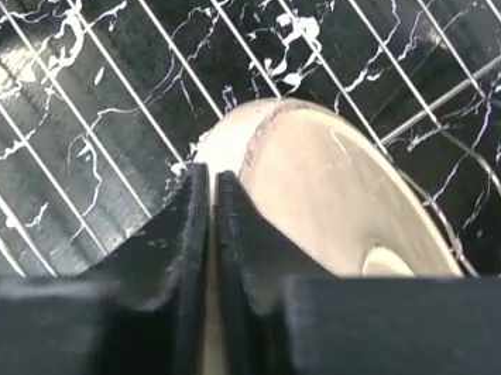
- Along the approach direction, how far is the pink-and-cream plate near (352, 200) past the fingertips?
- Approximately 2.9cm
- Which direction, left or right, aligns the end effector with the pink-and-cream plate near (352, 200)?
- Right
